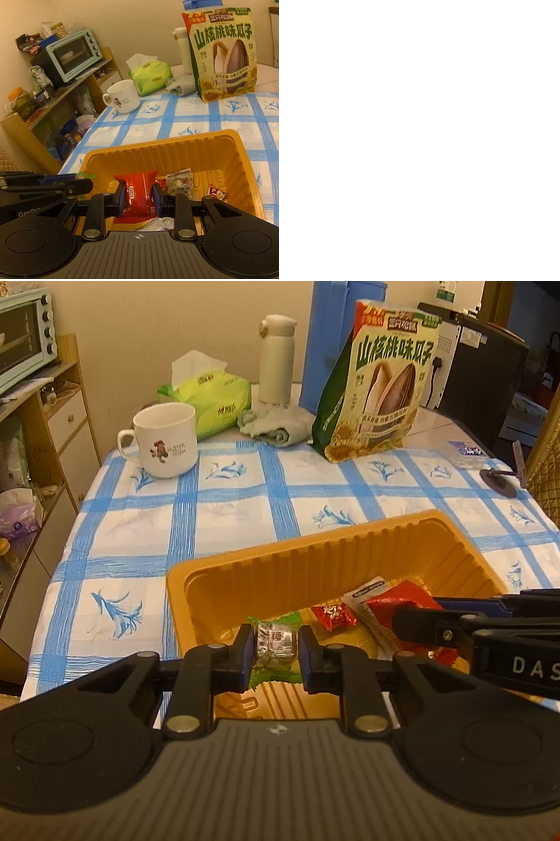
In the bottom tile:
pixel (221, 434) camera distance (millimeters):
504
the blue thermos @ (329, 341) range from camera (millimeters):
427
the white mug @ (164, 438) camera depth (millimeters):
360
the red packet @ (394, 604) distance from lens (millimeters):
171
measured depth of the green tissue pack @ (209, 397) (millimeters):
454
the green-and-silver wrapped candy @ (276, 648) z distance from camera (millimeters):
137
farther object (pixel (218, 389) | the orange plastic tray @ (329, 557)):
pixel (218, 389)
